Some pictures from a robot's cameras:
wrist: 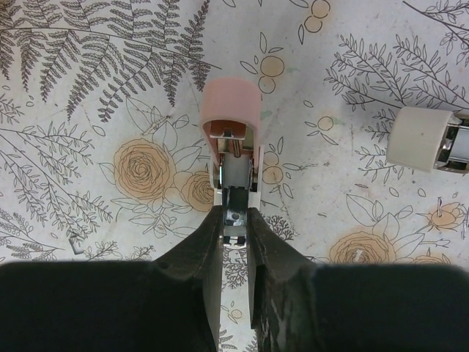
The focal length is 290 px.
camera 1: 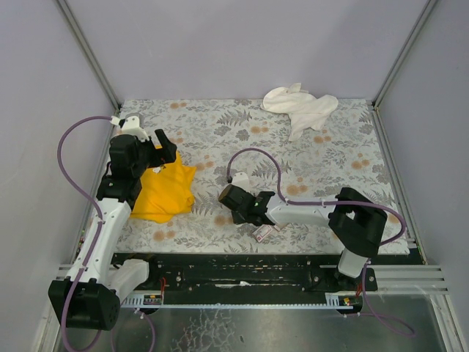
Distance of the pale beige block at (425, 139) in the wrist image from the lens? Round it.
9 cm
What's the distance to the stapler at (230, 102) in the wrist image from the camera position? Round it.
9 cm
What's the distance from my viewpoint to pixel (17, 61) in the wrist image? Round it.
17 cm
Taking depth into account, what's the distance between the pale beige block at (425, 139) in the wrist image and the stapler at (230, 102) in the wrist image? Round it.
7 cm
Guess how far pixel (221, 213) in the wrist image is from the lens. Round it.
13 cm
